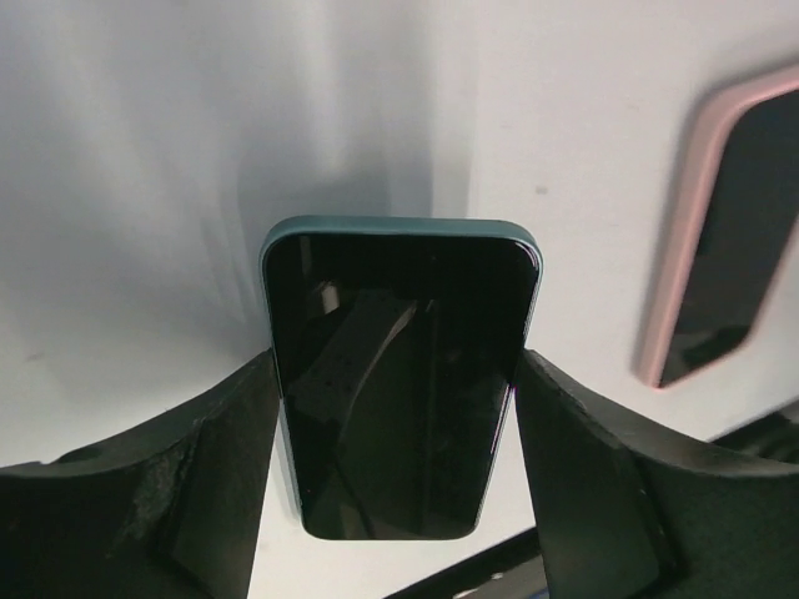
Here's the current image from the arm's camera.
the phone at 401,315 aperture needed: 6.8 centimetres
